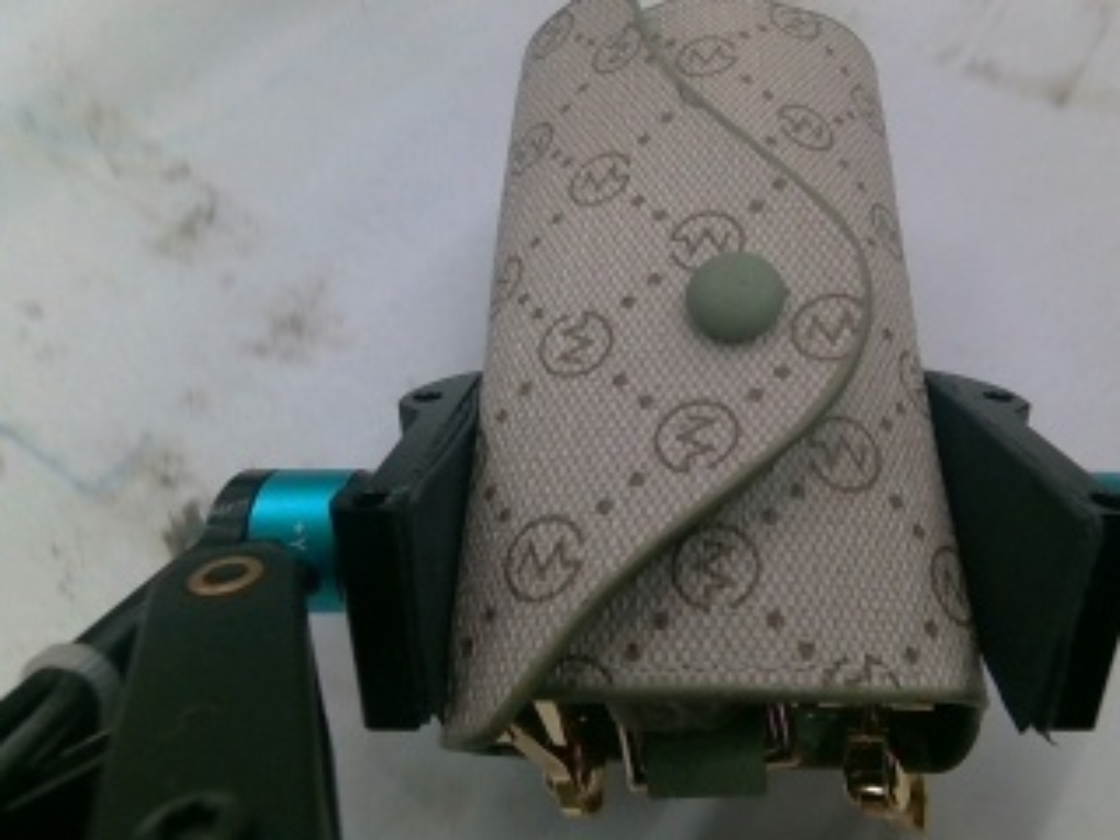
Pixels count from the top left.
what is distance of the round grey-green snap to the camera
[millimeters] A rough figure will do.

78

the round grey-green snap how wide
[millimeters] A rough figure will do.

10

